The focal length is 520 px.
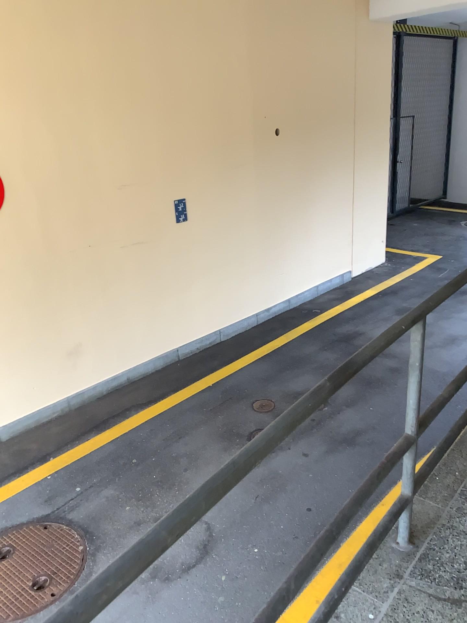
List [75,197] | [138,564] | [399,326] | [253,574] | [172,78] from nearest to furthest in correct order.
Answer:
[138,564] → [399,326] → [253,574] → [75,197] → [172,78]

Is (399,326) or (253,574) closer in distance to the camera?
(399,326)

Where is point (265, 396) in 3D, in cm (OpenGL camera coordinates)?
(29, -82, -464)

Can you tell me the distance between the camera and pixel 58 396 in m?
4.67

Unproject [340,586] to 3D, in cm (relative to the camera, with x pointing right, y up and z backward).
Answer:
(36, -94, -173)

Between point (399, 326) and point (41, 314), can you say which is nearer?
point (399, 326)

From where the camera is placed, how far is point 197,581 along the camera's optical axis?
2.89 meters

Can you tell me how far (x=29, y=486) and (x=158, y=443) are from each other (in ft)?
3.27

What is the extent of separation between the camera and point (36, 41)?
12.7ft

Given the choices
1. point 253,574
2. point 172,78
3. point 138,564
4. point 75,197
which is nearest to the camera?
point 138,564

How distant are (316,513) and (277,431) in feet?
8.46

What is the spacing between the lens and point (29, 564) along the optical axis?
3.10 meters

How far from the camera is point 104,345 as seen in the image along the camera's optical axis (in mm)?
4887

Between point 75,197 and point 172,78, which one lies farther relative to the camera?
point 172,78

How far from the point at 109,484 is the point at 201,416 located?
1069 millimetres

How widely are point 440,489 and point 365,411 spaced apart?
2207mm

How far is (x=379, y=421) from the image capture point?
4.16 m

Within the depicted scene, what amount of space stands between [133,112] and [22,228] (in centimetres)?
144

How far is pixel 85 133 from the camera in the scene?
14.1 feet

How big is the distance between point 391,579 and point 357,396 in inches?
113

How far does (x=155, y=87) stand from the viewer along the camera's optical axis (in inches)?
184

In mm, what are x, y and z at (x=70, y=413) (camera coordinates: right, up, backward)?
(-1465, -986, -4684)

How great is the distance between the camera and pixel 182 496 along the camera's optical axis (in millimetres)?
3488
